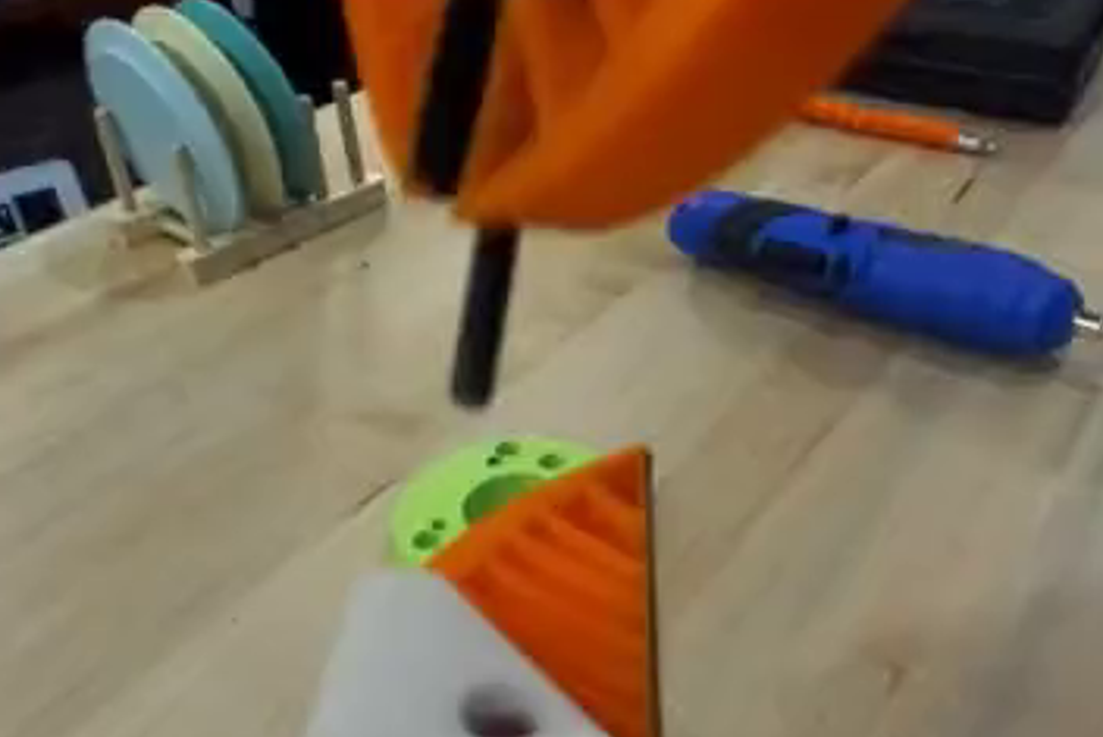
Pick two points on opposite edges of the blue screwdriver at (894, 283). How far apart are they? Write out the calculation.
Physical size ≈ 4.4 cm
Endpoints: (885, 320), (908, 229)
Size in the image = √((908 - 885)² + (320 - 229)²) = 94 px
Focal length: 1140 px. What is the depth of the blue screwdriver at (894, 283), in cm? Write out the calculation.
Distance from the camera = focal length × physical size / size in the image = 1140 × 4.4 / 94 = 53.4 cm
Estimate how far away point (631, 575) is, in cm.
16.2
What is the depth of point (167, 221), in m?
0.623
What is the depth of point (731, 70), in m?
0.088
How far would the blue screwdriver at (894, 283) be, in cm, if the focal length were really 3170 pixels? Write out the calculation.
Distance from the camera = focal length × physical size / size in the image = 3170 × 4.4 / 94 = 148.4 cm
